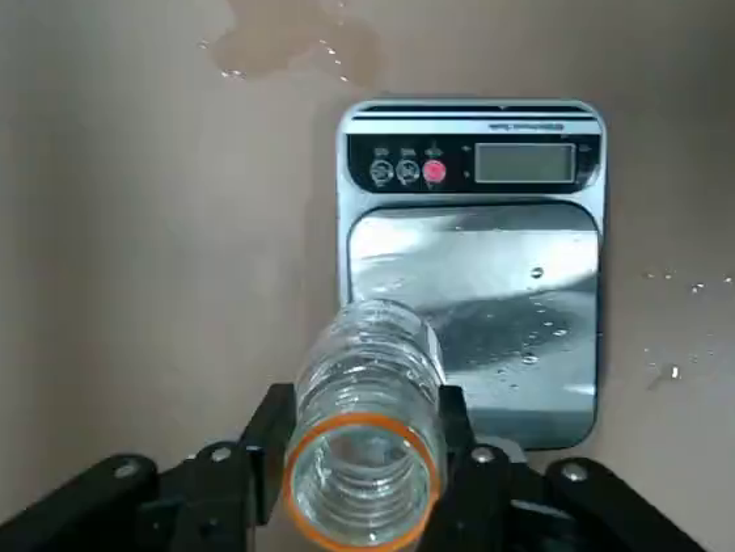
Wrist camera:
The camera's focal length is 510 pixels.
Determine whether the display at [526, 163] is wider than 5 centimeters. No
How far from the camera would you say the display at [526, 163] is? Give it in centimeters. 27.9 centimeters
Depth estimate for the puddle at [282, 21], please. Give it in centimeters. 29.0 centimeters
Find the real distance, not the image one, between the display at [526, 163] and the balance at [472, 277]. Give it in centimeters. 7.0 centimeters
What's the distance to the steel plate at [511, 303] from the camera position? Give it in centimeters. 27.4 centimeters
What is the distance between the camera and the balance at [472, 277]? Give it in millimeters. 273 millimeters
